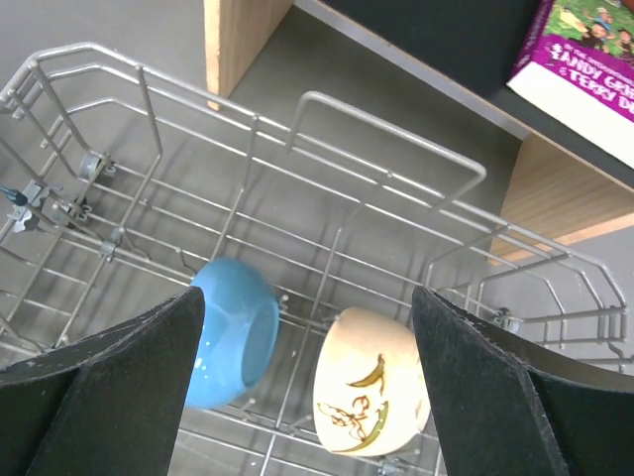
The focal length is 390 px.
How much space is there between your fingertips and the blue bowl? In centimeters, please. 13.1 centimeters.
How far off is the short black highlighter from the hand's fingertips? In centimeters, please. I can't see the short black highlighter here.
